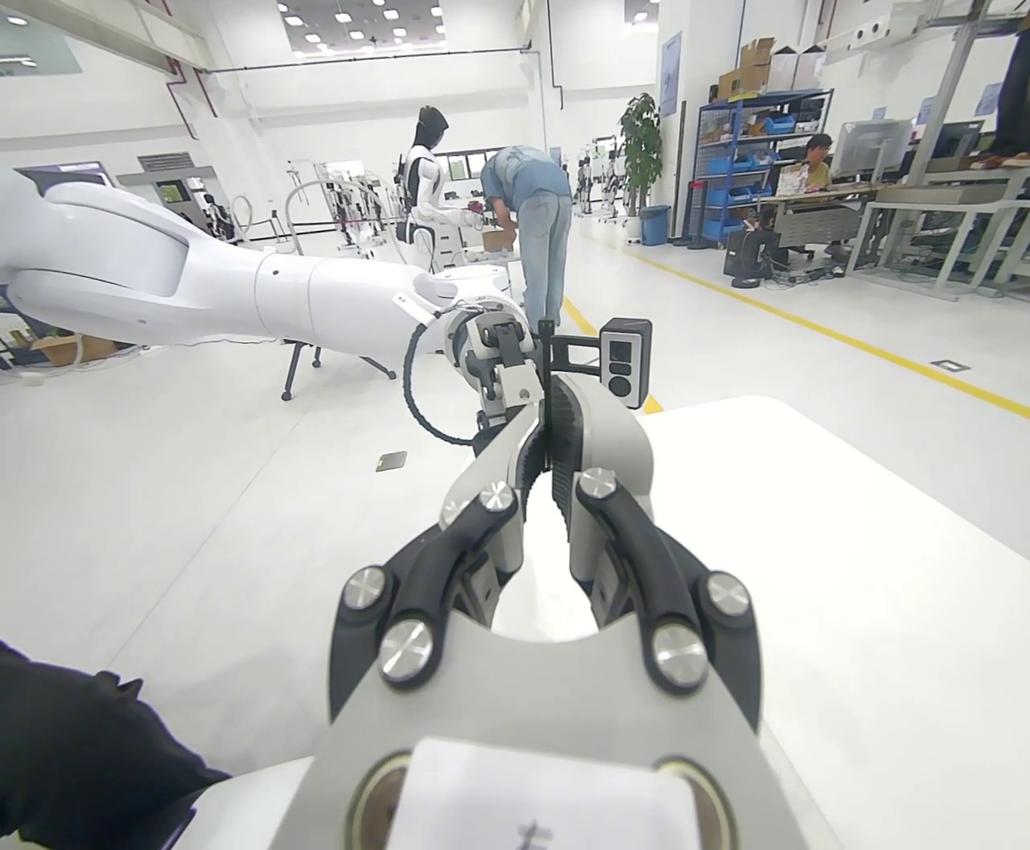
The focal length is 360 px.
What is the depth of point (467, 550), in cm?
7.6
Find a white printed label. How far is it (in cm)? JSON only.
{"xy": [467, 795], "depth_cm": 4.4}
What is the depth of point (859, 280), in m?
3.217
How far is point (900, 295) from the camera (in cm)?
285.9
